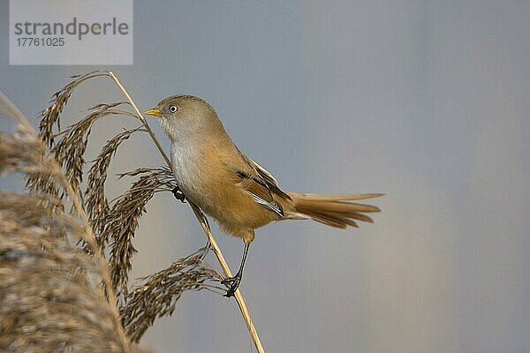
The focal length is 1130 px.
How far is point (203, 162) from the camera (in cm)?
66.7
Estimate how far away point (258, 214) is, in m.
0.705
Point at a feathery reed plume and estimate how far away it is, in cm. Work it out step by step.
Position in the image: (129, 221)
Endpoints: (112, 283), (149, 168)
Size in pixels = √((149 − 112)² + (283 − 168)²) = 121 px
True size ≈ 6.0 cm
Depth = focal length × true size / size in pixels = 1130 × 6.0 / 121 = 56.0 cm
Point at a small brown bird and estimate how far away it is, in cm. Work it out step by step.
Position in the image: (238, 178)
Endpoints: (145, 113), (355, 226)
Size in pixels = √((355 − 145)² + (226 − 113)²) = 238 px
True size ≈ 14.4 cm
Depth = focal length × true size / size in pixels = 1130 × 14.4 / 238 = 68.4 cm
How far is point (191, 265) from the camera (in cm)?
57.1
